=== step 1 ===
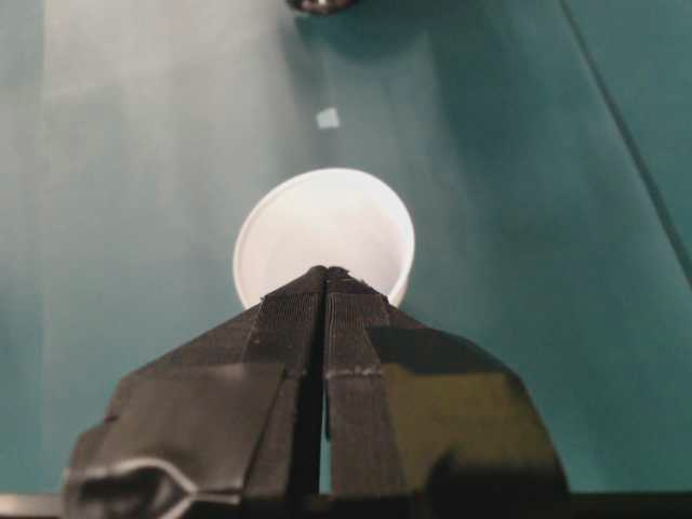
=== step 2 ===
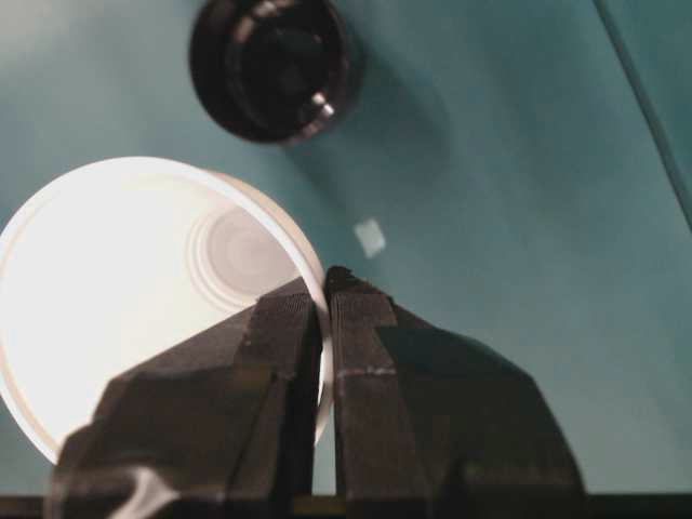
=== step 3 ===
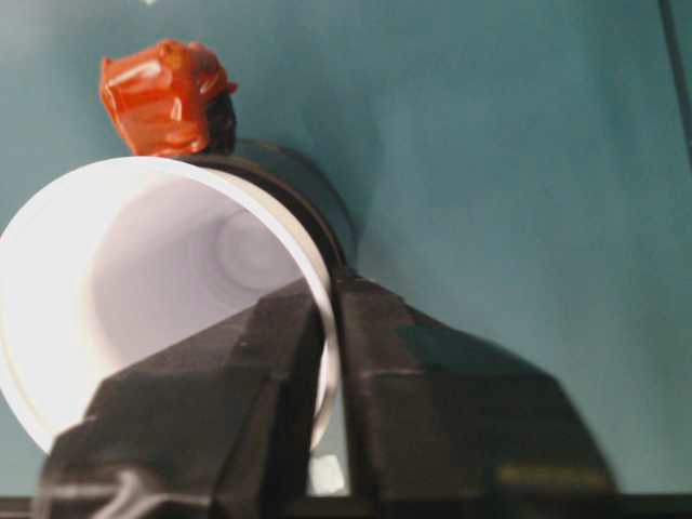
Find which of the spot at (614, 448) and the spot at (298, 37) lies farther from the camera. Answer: The spot at (614, 448), it's more distant.
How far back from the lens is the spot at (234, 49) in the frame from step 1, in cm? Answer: I'd say 43 cm.
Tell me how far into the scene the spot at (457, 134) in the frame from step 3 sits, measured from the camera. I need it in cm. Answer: About 22 cm.
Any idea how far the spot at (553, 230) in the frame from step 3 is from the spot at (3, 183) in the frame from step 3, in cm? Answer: My estimate is 18 cm.
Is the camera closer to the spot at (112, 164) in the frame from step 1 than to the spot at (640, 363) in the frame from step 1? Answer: no
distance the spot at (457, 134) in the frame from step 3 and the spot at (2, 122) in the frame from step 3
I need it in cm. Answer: Close to 15 cm.
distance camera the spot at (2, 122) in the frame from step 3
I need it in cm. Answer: Maybe 22 cm.
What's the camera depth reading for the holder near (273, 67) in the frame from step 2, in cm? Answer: Depth: 35 cm.
